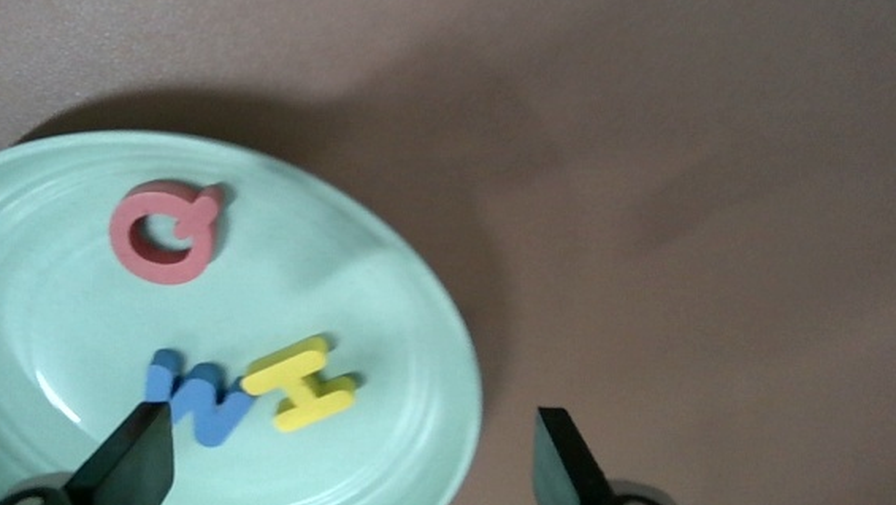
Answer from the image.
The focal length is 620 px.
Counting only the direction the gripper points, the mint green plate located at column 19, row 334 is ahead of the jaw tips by 4.9 centimeters.
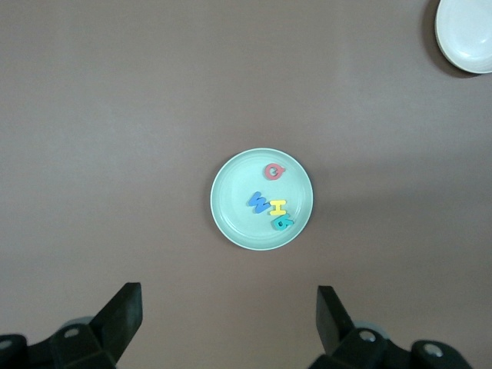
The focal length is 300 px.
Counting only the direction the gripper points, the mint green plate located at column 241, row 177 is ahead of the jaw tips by 42.9 centimeters.
